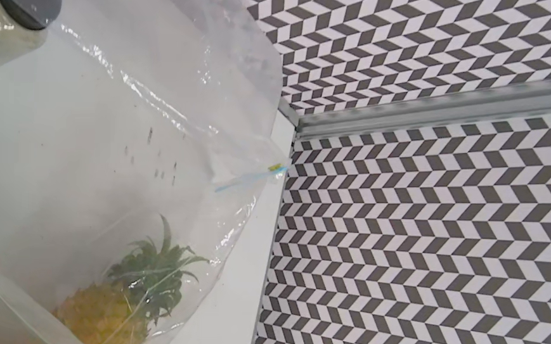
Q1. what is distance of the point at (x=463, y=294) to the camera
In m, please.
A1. Roughly 0.660m.

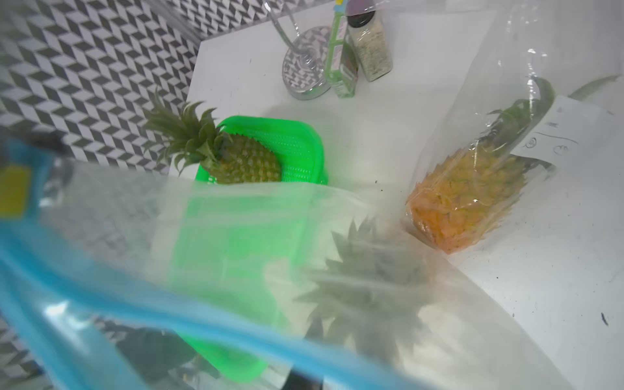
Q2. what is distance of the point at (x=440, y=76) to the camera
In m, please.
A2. Roughly 0.345m.

